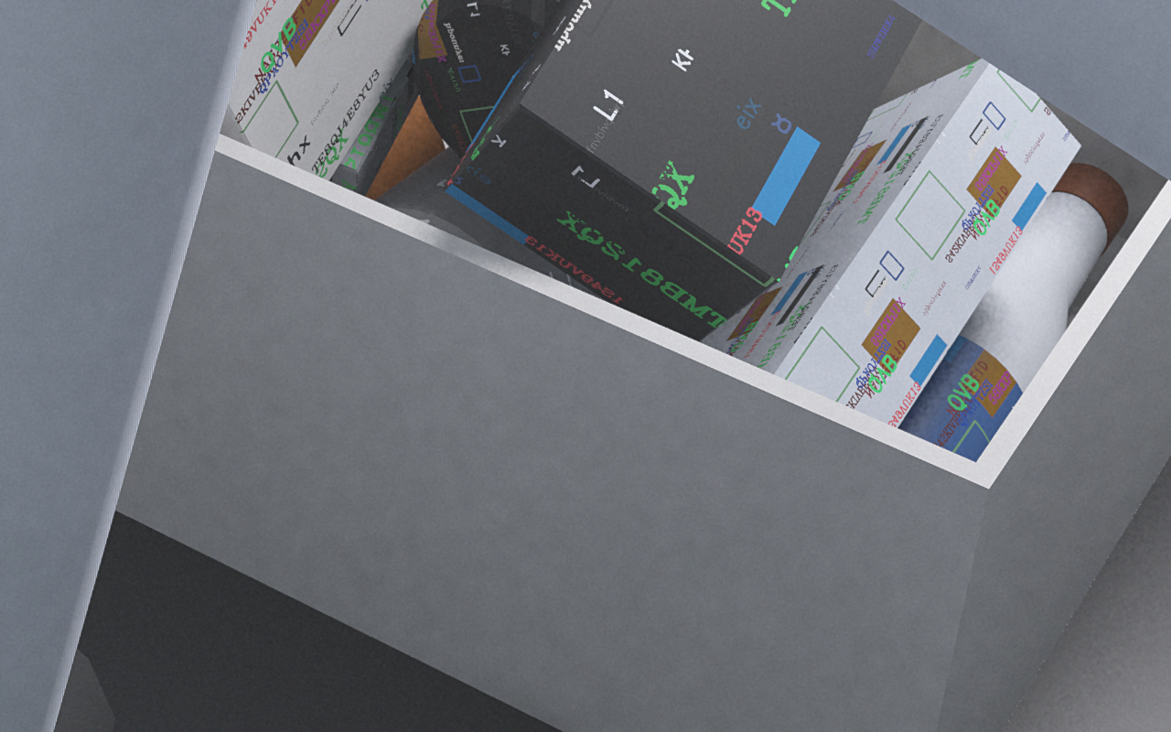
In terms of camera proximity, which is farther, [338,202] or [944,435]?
[944,435]

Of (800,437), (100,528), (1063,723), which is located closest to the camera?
(100,528)

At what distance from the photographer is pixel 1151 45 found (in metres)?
0.373

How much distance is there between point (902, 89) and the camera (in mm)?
1024

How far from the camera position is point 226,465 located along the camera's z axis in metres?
0.854

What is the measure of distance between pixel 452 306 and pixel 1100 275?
0.324 meters

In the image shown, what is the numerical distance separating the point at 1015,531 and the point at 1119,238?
0.291m

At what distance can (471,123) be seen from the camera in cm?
84.9

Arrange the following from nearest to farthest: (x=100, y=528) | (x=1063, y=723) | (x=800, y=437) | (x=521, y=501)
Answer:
(x=100, y=528)
(x=800, y=437)
(x=521, y=501)
(x=1063, y=723)

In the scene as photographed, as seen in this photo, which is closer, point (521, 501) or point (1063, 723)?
point (521, 501)

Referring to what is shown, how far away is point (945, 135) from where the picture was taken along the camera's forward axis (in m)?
0.839

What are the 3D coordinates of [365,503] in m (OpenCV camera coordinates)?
(-0.064, 0.040, 0.830)

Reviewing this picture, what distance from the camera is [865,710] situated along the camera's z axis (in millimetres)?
768

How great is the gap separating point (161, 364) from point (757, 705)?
0.202 m

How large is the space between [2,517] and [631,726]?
33.4 cm

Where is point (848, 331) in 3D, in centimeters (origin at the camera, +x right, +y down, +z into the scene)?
(7.4, -1.0, 80.2)

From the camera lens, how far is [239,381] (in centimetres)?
82.5

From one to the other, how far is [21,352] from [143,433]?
37.7 cm

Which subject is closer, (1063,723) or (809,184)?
(809,184)

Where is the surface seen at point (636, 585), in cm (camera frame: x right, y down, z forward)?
(1.4, 6.0, 78.7)

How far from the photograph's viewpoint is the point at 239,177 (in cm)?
76.9

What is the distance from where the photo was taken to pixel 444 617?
2.769ft

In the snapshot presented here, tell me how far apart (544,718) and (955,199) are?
0.195 meters
